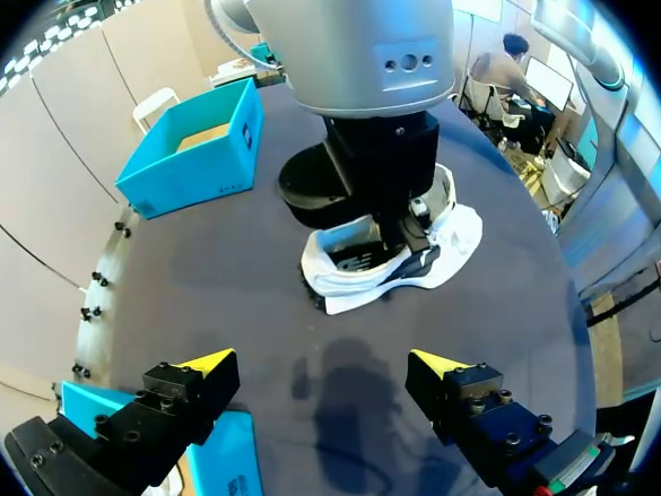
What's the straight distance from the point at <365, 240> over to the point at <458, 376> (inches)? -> About 10.2 inches.
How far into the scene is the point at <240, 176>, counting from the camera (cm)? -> About 43.2 centimetres.
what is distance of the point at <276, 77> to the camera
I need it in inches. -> About 62.1 inches.
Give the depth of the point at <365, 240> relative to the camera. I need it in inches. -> About 12.7 inches.
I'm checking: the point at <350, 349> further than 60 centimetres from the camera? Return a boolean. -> False
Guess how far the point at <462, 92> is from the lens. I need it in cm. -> About 151.1 centimetres.
